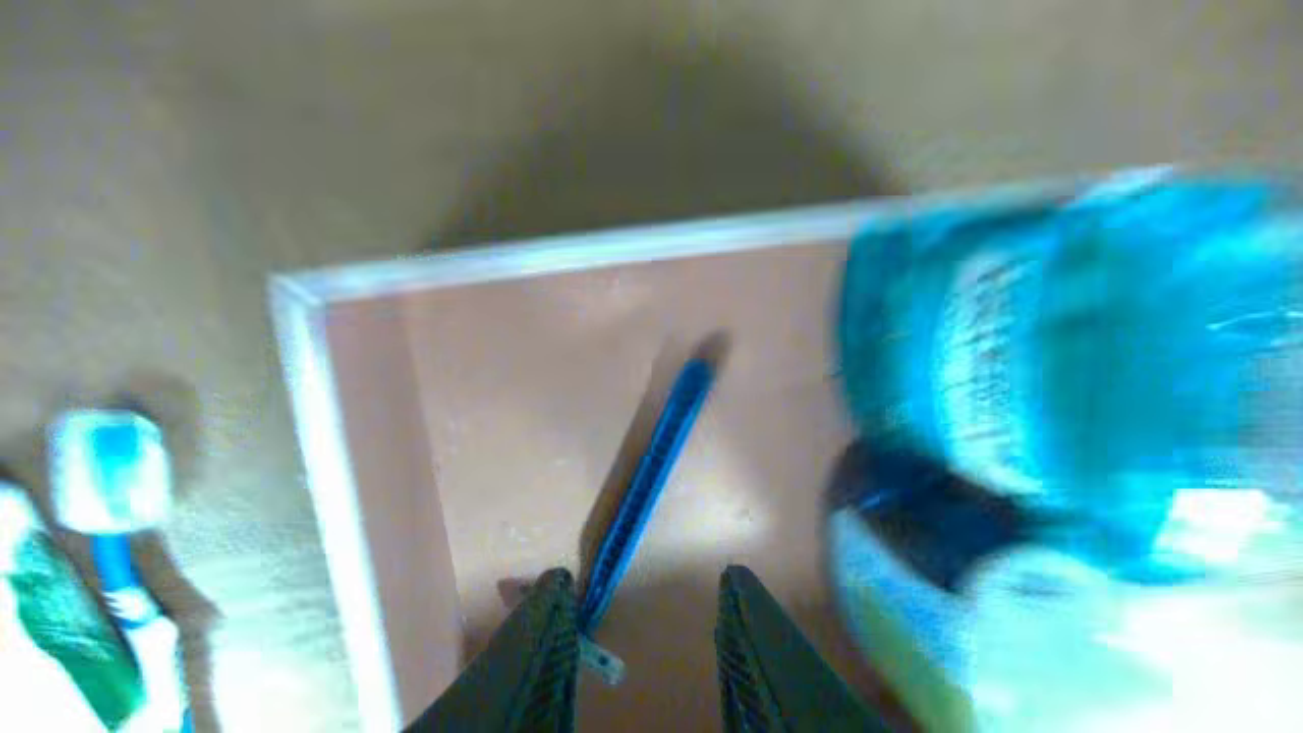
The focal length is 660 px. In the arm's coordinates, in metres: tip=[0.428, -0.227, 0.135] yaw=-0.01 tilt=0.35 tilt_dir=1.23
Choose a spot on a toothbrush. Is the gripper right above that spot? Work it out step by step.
Toothbrush: at (112, 489)
Going straight down, the gripper lands at: (600, 412)
Offset right in the picture ≈ -0.156 m
Offset up in the picture ≈ -0.021 m
Picture right, in the arm's axes = (cos(yaw), sin(yaw)) = (cos(-0.01), sin(-0.01)) = (1.000, -0.010)
Picture up, in the arm's axes = (-sin(yaw), cos(yaw)) = (0.010, 1.000)
Move = offset right · picture right + offset up · picture up = -0.156 · (1.000, -0.010) + (-0.021) · (0.010, 1.000) = (-0.156, -0.019) m
Target = tip + move = (0.428, -0.227) + (-0.156, -0.019) = (0.272, -0.246) m
Length of the move = √((-0.156)² + (-0.019)²) = 0.157 m
Lined up (within 0.02 m)? 0.157 ≥ 0.02, so no
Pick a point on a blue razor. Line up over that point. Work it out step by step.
Blue razor: at (650, 485)
Going straight down, the gripper lands at: (600, 412)
Offset right in the picture ≈ 0.018 m
Offset up in the picture ≈ -0.027 m
Picture right, in the arm's axes = (cos(yaw), sin(yaw)) = (cos(-0.01), sin(-0.01)) = (1.000, -0.010)
Picture up, in the arm's axes = (-sin(yaw), cos(yaw)) = (0.010, 1.000)
Move = offset right · picture right + offset up · picture up = 0.018 · (1.000, -0.010) + (-0.027) · (0.010, 1.000) = (0.018, -0.027) m
Target = tip + move = (0.428, -0.227) + (0.018, -0.027) = (0.446, -0.254) m
Length of the move = √(0.018² + (-0.027)²) = 0.032 m
Lined up already (within 0.02 m)? 0.032 ≥ 0.02, so no
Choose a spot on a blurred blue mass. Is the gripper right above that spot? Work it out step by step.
Blurred blue mass: at (1059, 387)
Going straight down, the gripper lands at: (600, 412)
Offset right in the picture ≈ 0.085 m
Offset up in the picture ≈ 0.027 m
Picture right, in the arm's axes = (cos(yaw), sin(yaw)) = (cos(-0.01), sin(-0.01)) = (1.000, -0.010)
Picture up, in the arm's axes = (-sin(yaw), cos(yaw)) = (0.010, 1.000)
Move = offset right · picture right + offset up · picture up = 0.085 · (1.000, -0.010) + 0.027 · (0.010, 1.000) = (0.085, 0.026) m
Target = tip + move = (0.428, -0.227) + (0.085, 0.026) = (0.513, -0.201) m
Length of the move = √(0.085² + 0.026²) = 0.089 m
Lined up (within 0.02 m)? 0.089 ≥ 0.02, so no
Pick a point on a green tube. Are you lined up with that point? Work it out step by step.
Green tube: at (49, 609)
Going straight down, the gripper lands at: (600, 412)
Offset right in the picture ≈ -0.176 m
Offset up in the picture ≈ -0.059 m
Picture right, in the arm's axes = (cos(yaw), sin(yaw)) = (cos(-0.01), sin(-0.01)) = (1.000, -0.010)
Picture up, in the arm's axes = (-sin(yaw), cos(yaw)) = (0.010, 1.000)
Move = offset right · picture right + offset up · picture up = -0.176 · (1.000, -0.010) + (-0.059) · (0.010, 1.000) = (-0.177, -0.057) m
Target = tip + move = (0.428, -0.227) + (-0.177, -0.057) = (0.251, -0.284) m
Length of the move = √((-0.177)² + (-0.057)²) = 0.186 m
Lined up (within 0.02 m)? 0.186 ≥ 0.02, so no
